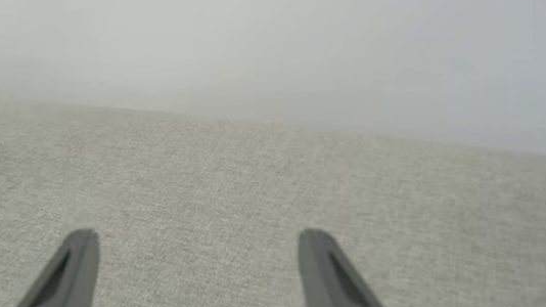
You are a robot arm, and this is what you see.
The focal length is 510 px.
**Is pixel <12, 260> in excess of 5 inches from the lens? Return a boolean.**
true

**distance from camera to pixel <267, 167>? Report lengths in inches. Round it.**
11 inches.

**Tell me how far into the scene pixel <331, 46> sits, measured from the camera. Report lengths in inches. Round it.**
That's 19 inches.

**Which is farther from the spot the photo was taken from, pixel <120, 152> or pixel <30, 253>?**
Pixel <120, 152>, I'd say.

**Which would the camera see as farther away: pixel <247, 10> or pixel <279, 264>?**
Pixel <247, 10> is the farther one.

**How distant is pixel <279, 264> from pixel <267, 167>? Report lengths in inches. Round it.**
I'd say 3 inches.

